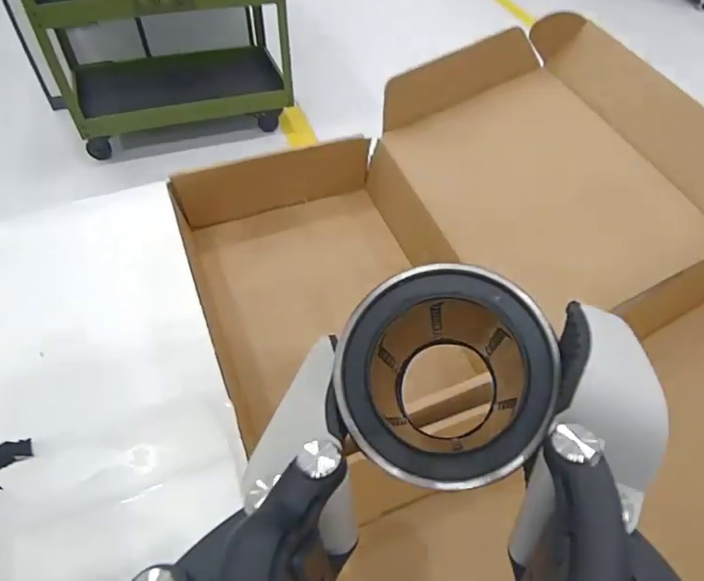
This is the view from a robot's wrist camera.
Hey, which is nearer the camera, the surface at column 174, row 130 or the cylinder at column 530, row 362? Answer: the cylinder at column 530, row 362
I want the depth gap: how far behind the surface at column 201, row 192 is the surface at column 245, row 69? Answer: 112.4 cm
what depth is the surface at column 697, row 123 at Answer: 36.3 cm
